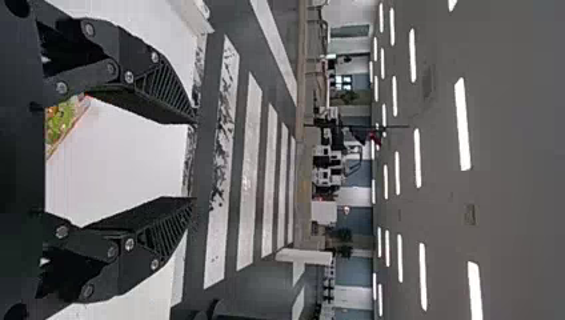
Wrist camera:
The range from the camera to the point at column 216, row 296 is 2.54 m.
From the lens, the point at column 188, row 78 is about 0.66 m away.
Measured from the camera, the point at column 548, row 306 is 2.29 m away.
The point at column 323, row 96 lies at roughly 10.65 m from the camera.
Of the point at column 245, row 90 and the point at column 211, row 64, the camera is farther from the point at column 245, row 90.
